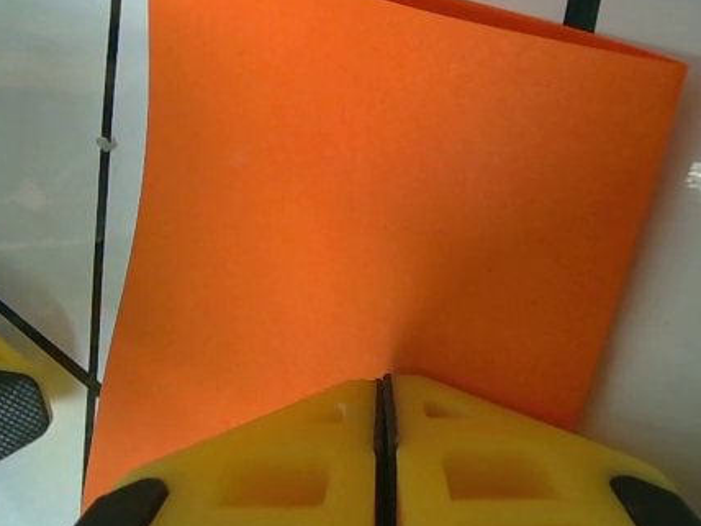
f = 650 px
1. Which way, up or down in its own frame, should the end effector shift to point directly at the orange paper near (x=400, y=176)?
Up.
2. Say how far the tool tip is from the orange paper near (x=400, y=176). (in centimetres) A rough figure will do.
3 cm.
